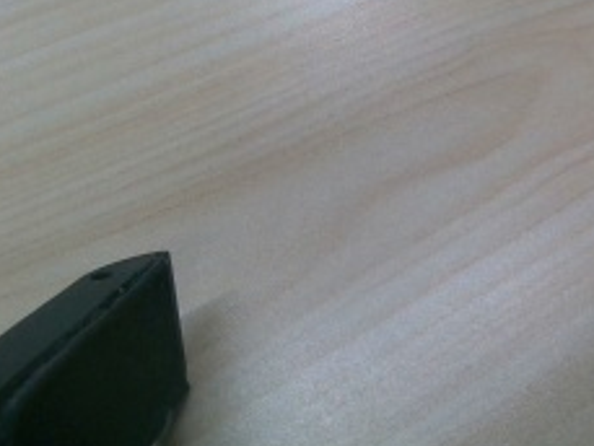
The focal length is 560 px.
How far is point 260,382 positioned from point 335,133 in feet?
0.213

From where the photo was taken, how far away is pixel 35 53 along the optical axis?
0.557 ft

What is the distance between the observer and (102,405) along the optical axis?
7.3 centimetres

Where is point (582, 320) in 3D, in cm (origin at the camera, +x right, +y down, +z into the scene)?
(6.3, 2.2, 11.6)

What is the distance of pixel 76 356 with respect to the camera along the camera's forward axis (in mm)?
68

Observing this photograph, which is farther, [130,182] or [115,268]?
[130,182]

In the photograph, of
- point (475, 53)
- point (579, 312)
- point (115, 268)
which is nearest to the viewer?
point (115, 268)

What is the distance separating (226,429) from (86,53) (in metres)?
0.111

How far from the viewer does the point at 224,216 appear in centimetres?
13.9

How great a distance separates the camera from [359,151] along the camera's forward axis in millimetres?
143

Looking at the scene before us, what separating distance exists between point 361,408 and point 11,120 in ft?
0.382

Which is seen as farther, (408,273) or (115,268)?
(408,273)

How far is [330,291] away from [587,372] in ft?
0.192

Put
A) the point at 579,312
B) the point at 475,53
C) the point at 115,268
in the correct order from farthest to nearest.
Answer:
the point at 475,53 > the point at 579,312 > the point at 115,268

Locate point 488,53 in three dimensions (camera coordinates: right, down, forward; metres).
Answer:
(0.054, -0.048, 0.152)

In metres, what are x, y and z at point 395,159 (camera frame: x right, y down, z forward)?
(0.025, -0.016, 0.140)

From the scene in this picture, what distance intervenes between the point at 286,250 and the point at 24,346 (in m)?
0.072

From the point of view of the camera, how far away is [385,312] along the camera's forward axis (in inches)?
4.84

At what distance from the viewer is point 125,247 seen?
139 mm

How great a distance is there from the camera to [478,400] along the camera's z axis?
11.2 centimetres

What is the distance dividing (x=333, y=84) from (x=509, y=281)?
7.1 centimetres

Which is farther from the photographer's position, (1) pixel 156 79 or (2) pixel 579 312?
(1) pixel 156 79

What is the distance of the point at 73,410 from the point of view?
6.8cm
